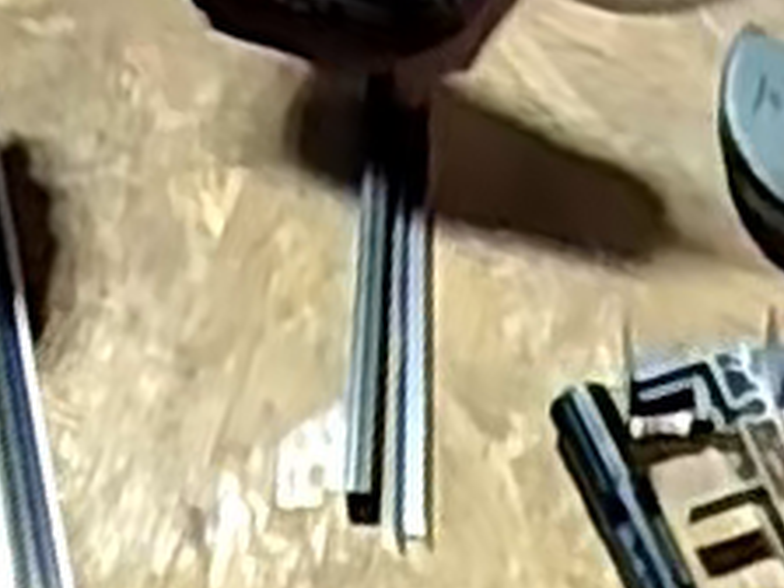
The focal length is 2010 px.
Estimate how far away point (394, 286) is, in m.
0.668
